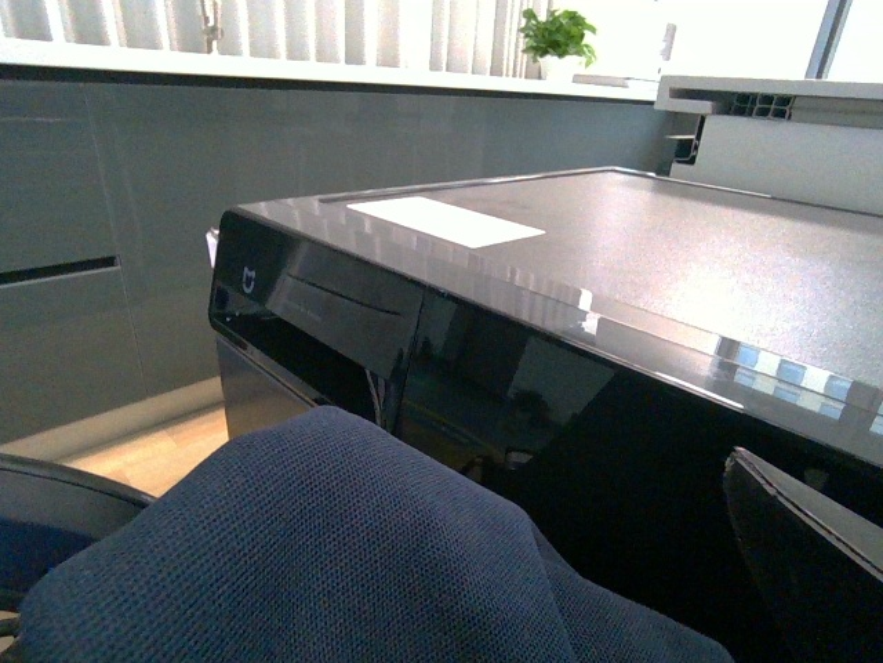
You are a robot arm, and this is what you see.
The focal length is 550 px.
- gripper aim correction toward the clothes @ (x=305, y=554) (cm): left by 2.9 / down by 0.2
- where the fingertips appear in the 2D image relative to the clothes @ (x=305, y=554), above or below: above
